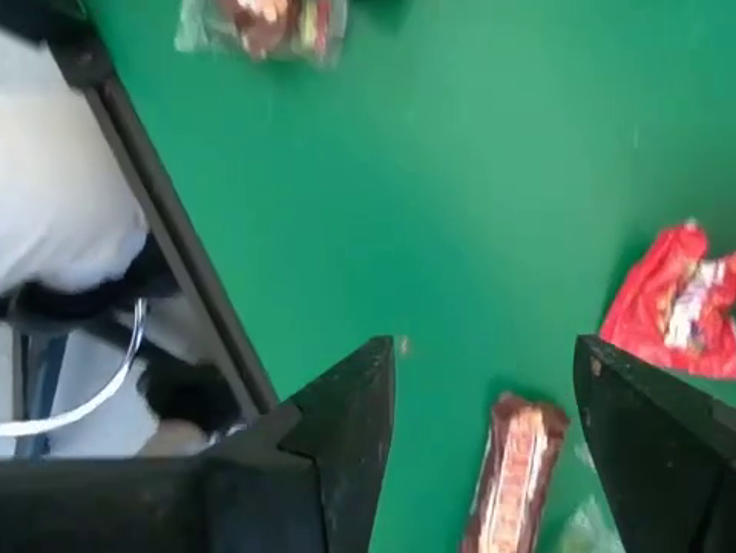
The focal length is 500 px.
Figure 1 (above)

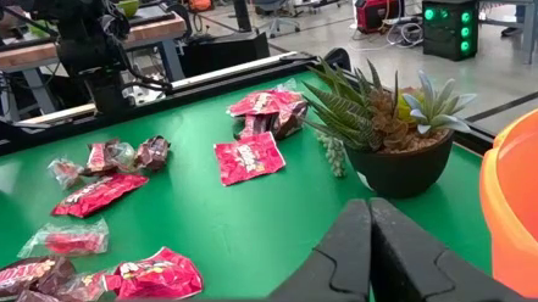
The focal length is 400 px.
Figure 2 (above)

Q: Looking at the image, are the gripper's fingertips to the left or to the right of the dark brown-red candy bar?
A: right
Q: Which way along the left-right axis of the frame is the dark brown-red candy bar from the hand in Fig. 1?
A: right
